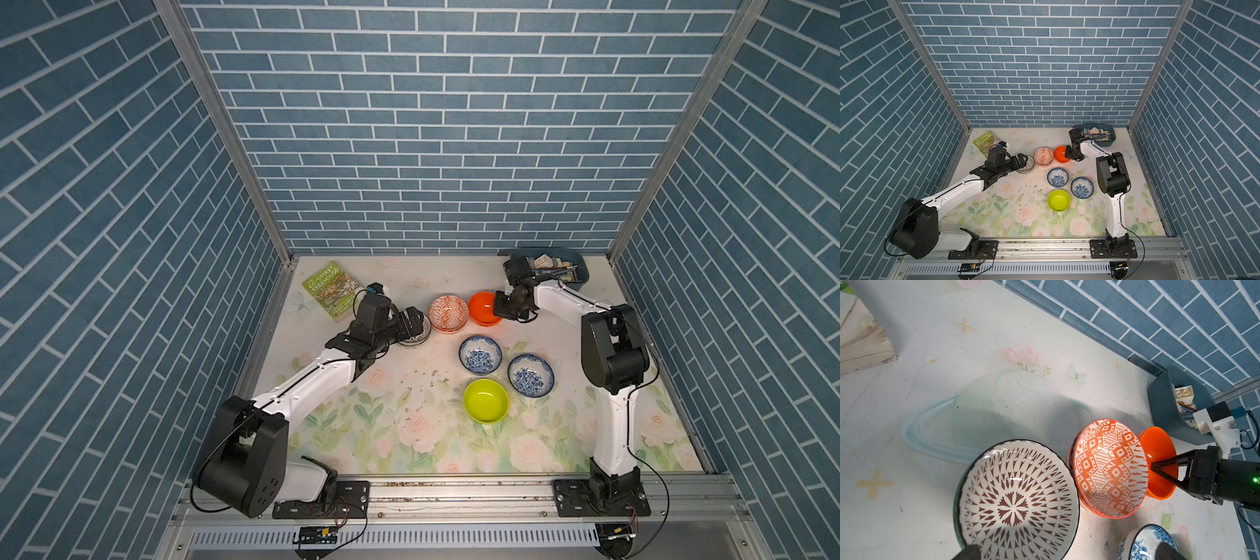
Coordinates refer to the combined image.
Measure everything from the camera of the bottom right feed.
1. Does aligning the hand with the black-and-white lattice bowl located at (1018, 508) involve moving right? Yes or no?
No
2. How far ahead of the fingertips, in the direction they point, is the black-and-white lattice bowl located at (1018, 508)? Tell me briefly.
89 mm.
